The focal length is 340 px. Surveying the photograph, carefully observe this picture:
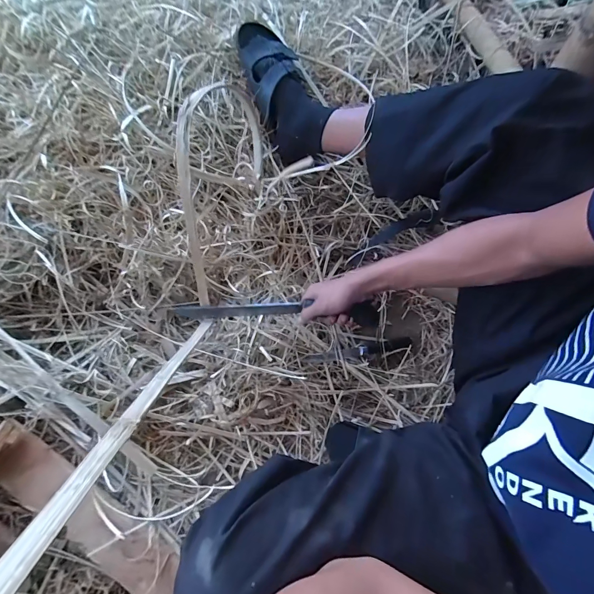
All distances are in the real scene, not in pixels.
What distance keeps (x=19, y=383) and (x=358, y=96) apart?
2.699 ft

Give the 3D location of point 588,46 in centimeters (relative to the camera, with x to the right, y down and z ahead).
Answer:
(48.0, -41.2, 55.2)

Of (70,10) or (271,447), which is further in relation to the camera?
(70,10)

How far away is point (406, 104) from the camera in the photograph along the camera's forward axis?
508mm

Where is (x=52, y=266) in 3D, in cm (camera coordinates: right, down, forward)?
(-41.3, -5.2, 56.8)

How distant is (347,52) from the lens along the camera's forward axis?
665mm

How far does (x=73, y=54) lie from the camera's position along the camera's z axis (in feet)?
2.085

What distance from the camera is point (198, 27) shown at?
0.677 m

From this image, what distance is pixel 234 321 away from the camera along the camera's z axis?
0.633 m

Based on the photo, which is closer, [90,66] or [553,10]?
[90,66]

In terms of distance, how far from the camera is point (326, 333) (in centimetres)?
64.6

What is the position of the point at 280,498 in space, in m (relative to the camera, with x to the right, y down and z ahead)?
(-0.014, 0.171, 0.286)

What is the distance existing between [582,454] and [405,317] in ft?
1.532

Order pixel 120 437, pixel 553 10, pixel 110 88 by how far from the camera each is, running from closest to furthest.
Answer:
pixel 120 437, pixel 110 88, pixel 553 10

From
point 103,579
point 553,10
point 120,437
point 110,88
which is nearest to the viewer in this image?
point 120,437

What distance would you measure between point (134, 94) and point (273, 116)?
26.2cm

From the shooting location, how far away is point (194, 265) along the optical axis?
574 mm

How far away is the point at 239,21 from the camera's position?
68.6cm

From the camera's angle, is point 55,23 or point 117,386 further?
point 55,23

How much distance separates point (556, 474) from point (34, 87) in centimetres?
96.2

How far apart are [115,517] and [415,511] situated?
0.472m

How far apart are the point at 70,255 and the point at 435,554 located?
72.1 cm

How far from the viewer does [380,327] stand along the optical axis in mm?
677
